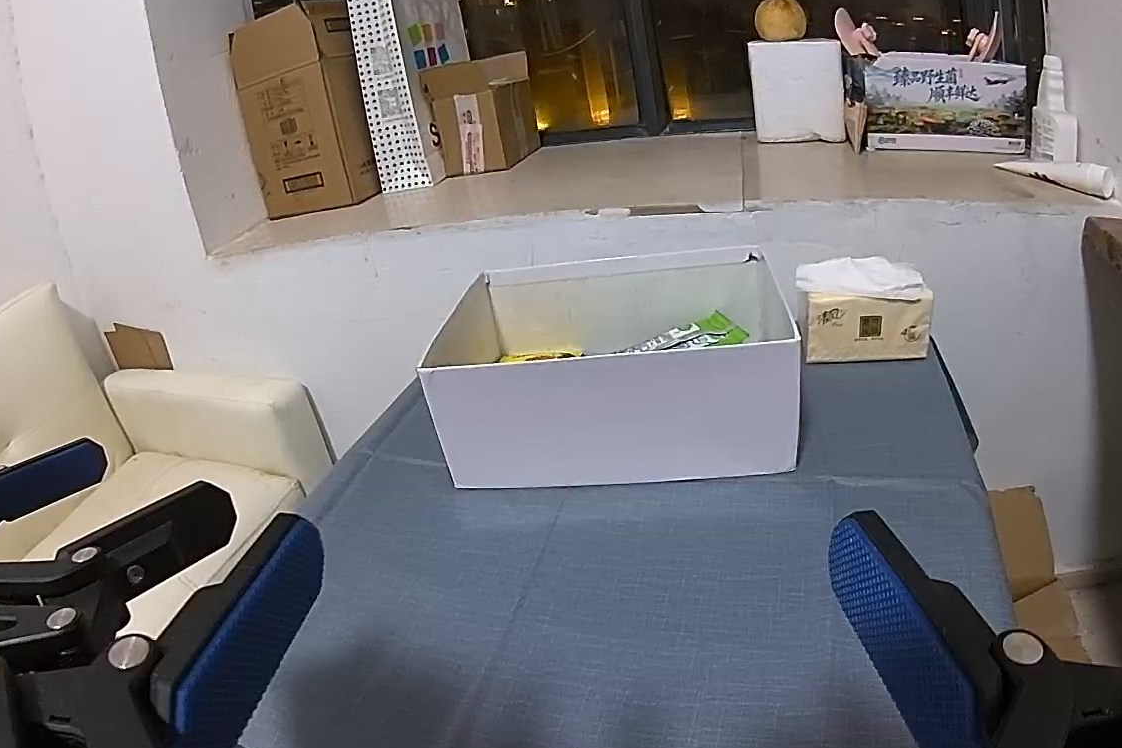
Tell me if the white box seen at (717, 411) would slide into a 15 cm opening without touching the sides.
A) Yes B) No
B) No
